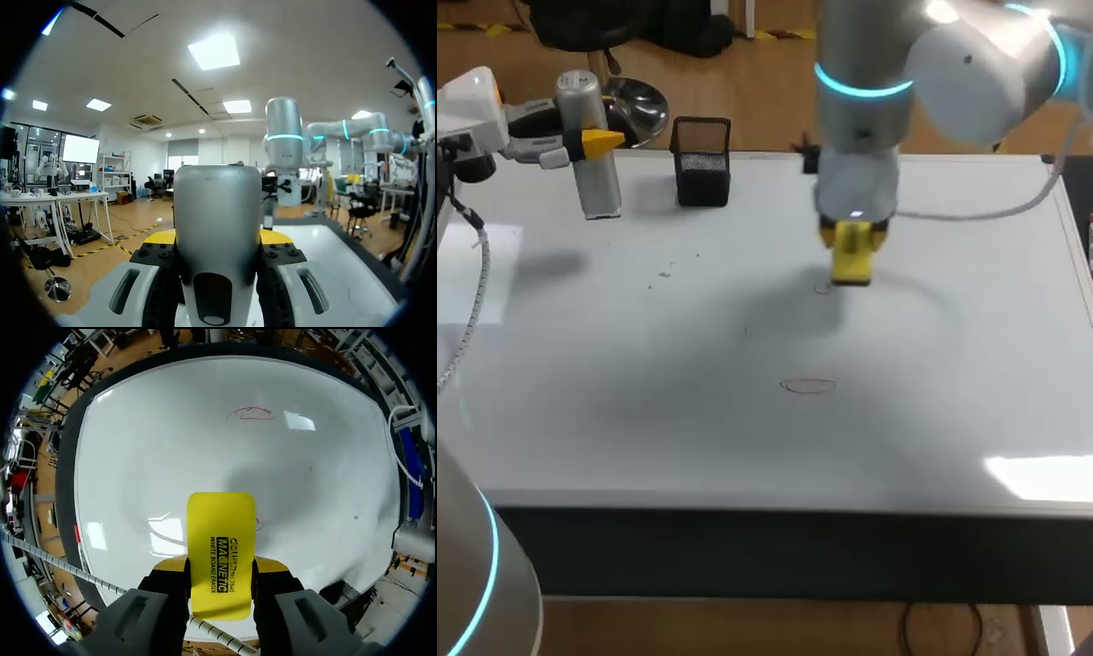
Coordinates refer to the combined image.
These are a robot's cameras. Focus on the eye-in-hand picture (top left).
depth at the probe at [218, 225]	0.07 metres
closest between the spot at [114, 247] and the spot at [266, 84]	the spot at [114, 247]
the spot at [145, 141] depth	4.96 metres
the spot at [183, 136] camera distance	5.30 metres
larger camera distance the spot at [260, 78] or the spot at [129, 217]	the spot at [129, 217]
